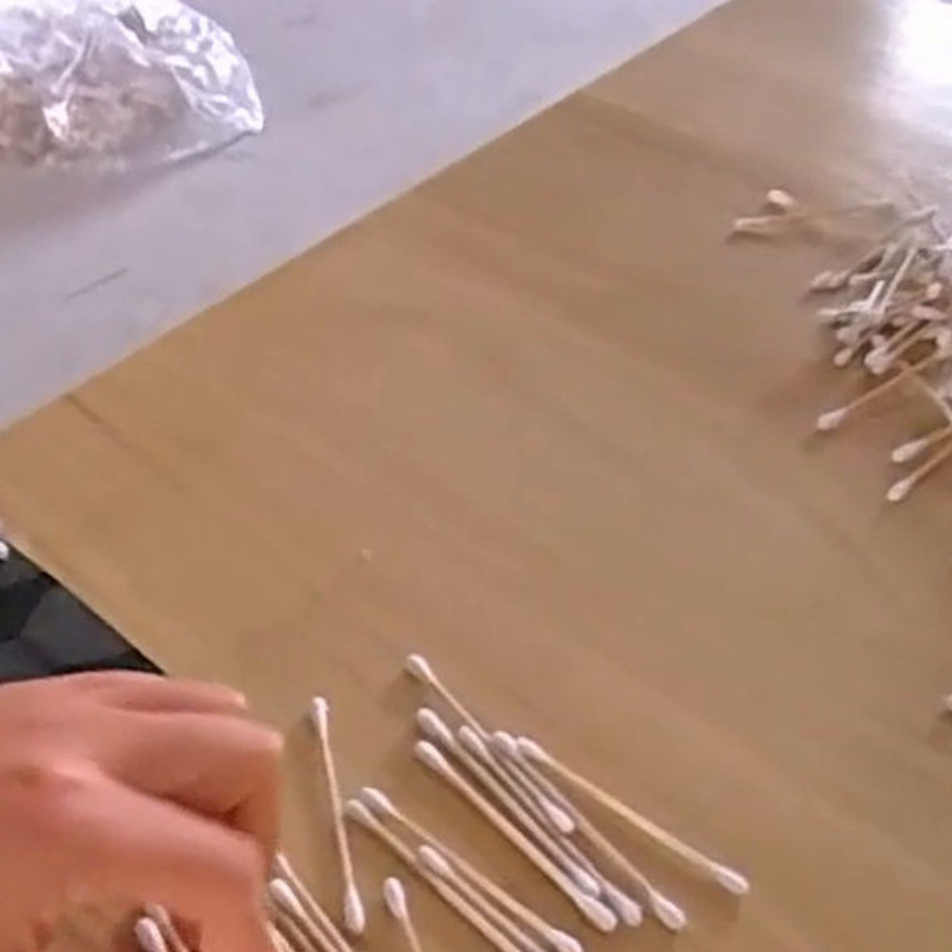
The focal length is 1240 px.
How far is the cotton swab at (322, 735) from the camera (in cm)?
33.6
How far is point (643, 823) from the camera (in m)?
0.333
